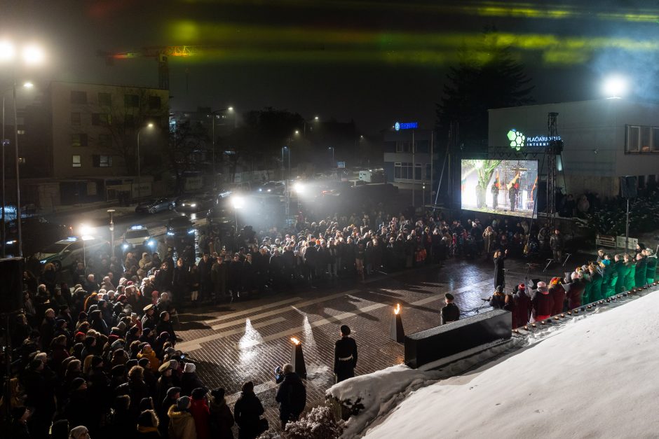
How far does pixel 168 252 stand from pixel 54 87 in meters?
41.3

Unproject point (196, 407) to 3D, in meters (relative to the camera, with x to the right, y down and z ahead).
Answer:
(-1.79, 2.52, 6.69)

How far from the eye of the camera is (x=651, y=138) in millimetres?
29484

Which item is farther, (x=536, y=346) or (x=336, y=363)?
(x=336, y=363)

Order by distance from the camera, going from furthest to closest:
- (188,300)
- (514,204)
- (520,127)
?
1. (520,127)
2. (514,204)
3. (188,300)

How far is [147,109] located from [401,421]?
5508 cm

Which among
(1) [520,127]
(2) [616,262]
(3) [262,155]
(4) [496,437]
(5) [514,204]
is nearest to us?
(4) [496,437]

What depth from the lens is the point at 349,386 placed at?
22.3 feet

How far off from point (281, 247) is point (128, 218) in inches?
901

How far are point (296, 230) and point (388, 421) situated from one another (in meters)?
18.8

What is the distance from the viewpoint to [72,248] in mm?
20047

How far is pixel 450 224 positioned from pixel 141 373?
69.1 feet

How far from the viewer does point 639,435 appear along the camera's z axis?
156 inches

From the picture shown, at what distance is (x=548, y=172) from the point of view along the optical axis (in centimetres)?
2447

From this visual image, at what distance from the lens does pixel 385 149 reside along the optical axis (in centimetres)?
6147

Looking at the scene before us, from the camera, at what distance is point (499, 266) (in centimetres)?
1614

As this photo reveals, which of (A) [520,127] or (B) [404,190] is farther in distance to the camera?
(B) [404,190]

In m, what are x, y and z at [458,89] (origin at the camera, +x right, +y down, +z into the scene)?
(14.60, -14.72, 56.50)

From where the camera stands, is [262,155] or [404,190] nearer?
[404,190]

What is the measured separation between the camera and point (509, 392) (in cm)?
555

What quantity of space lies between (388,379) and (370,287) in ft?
34.0

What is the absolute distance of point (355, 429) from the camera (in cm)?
626

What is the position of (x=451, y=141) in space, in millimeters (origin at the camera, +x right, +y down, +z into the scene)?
(7217, -4617, 29547)
